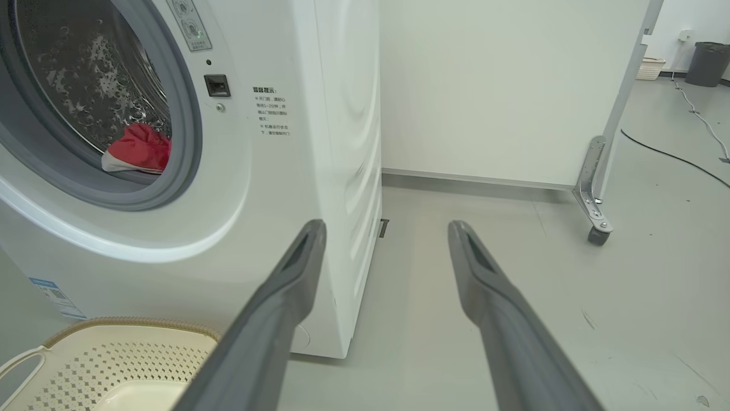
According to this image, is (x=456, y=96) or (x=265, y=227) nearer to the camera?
(x=265, y=227)

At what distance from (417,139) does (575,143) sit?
40.7cm

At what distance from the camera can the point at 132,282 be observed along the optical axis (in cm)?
47.0

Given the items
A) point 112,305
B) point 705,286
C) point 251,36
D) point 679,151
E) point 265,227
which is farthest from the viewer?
point 679,151

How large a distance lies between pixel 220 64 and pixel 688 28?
326.3cm

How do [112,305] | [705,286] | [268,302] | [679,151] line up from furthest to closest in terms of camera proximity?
[679,151] → [705,286] → [112,305] → [268,302]

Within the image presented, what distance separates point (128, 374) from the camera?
487 millimetres

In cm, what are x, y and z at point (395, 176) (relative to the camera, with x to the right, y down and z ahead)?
(10.3, -9.7, 105.1)

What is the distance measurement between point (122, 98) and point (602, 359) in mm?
956

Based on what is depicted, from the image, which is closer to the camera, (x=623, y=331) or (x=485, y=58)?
(x=623, y=331)

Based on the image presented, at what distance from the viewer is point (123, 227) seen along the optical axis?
0.430m

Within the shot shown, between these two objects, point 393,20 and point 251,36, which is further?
point 393,20

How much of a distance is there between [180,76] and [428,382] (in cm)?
52.7

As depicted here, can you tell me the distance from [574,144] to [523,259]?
0.341 m

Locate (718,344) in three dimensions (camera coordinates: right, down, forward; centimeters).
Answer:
(63.2, 24.9, 50.6)

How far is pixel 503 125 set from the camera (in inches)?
31.24

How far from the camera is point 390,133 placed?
34.17 inches

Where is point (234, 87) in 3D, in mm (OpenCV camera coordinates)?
(-121, -109, 288)

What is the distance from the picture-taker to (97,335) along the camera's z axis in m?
0.449

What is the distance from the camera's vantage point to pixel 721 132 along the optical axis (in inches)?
51.06

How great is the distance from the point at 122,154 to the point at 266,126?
0.300m

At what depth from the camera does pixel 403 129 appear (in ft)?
2.804

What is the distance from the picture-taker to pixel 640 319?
564 mm
